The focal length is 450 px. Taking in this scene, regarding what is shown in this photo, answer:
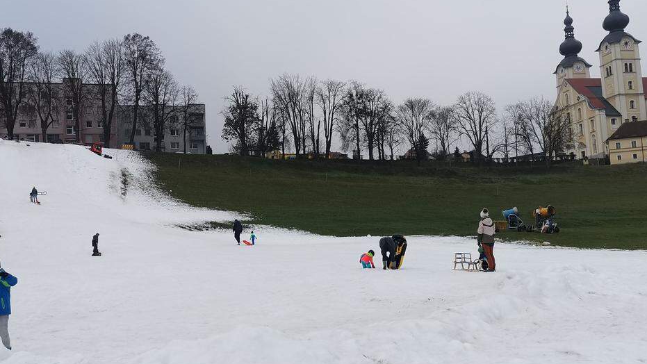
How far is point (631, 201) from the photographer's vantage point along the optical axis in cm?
5340

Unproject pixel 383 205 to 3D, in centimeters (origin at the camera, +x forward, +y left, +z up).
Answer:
(5314, -696, -273)

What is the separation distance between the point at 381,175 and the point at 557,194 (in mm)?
25705

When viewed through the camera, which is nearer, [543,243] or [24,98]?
[543,243]

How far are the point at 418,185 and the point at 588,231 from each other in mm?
37296

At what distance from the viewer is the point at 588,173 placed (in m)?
79.1

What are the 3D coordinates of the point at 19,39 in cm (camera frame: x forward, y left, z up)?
(6239, 4334, 2021)

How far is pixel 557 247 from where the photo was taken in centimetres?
2564

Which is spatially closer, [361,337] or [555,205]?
[361,337]

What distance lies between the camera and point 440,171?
79.8m

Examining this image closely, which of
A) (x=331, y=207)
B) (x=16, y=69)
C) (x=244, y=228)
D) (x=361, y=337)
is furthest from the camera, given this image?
(x=16, y=69)

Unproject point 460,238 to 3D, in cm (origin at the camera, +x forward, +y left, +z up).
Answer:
(3090, -914, -381)

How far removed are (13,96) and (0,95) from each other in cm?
177

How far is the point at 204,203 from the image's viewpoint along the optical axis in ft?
153

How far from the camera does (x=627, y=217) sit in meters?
39.4

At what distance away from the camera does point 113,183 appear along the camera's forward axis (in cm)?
4918

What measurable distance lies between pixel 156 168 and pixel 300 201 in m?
20.3

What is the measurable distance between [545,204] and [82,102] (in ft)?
226

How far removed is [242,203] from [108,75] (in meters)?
37.5

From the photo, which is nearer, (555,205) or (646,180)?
(555,205)

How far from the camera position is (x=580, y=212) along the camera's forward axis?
44.3 metres

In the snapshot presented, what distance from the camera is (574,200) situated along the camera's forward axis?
58.9 meters

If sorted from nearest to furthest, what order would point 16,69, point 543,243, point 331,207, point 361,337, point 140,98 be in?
point 361,337 → point 543,243 → point 331,207 → point 16,69 → point 140,98
